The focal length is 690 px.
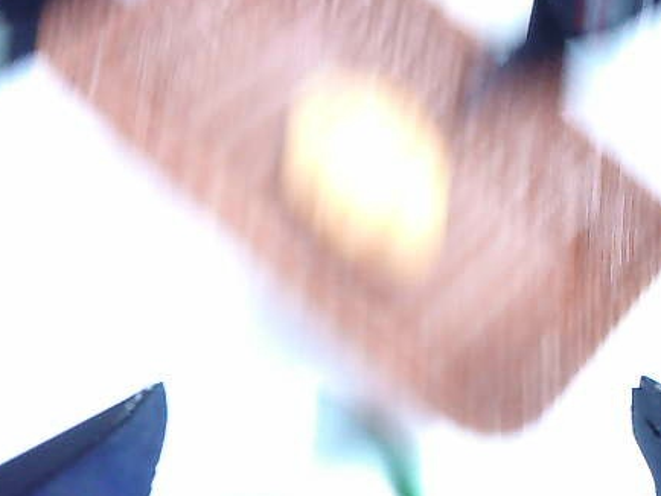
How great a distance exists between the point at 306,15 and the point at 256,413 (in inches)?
9.84

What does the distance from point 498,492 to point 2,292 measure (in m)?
0.36

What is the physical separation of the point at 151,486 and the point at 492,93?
0.32 metres

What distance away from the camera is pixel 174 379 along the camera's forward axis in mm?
466

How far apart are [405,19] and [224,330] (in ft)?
0.77

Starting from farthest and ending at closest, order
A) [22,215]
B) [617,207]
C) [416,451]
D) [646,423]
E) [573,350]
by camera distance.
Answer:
1. [22,215]
2. [416,451]
3. [617,207]
4. [573,350]
5. [646,423]

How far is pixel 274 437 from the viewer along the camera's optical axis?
0.44 m

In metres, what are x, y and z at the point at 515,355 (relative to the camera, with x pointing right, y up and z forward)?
(0.093, -0.054, 0.339)

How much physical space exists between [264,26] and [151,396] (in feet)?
1.11

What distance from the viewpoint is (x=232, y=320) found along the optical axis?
483 millimetres

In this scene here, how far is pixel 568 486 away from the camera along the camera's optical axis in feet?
1.38

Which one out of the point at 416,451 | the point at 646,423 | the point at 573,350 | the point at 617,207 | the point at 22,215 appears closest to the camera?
the point at 646,423

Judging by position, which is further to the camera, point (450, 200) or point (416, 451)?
point (416, 451)

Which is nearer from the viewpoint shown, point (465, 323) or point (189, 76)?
point (465, 323)

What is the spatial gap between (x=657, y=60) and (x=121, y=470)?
606 millimetres

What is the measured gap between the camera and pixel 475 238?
0.37 meters

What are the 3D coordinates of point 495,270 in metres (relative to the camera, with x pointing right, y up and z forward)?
(0.088, -0.012, 0.363)

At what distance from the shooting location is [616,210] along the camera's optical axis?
0.37 m

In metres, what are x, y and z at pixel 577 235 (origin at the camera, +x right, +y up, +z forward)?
(0.136, 0.007, 0.371)

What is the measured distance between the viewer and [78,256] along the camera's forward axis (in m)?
0.51

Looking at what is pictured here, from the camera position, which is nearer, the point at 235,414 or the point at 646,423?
the point at 646,423

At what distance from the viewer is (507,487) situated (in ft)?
1.38

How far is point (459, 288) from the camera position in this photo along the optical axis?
35.8 centimetres
